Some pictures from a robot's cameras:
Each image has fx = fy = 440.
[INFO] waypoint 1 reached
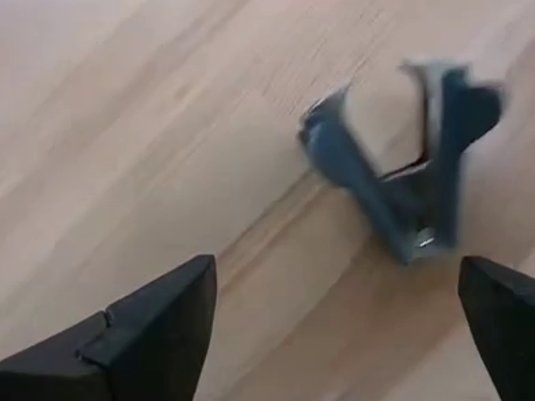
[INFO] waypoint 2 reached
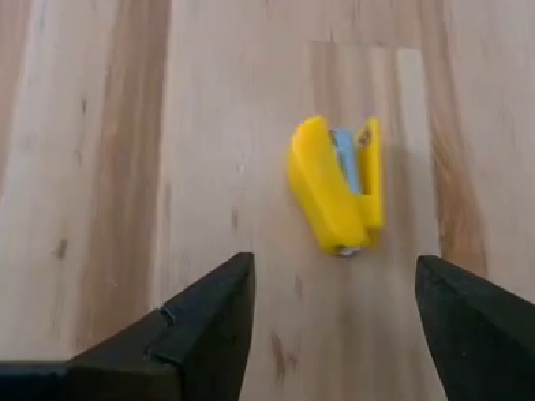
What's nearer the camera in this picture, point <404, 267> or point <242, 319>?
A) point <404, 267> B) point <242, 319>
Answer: B
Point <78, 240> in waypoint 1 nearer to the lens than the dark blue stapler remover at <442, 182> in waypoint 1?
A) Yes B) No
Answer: B
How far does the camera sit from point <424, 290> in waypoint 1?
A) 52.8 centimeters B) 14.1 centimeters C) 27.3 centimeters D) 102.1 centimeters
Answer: B
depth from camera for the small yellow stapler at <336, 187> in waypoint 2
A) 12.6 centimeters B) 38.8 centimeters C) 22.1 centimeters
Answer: A
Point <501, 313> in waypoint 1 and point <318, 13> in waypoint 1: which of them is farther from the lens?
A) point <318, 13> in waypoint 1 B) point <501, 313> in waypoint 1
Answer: A
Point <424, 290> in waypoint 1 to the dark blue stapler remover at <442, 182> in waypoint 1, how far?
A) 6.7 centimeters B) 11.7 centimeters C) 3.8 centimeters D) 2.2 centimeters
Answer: C
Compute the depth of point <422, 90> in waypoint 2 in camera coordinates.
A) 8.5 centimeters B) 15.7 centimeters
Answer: B
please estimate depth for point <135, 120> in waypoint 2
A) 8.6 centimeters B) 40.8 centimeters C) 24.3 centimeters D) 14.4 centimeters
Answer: D
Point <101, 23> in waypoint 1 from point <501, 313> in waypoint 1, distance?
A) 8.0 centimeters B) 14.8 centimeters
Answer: B
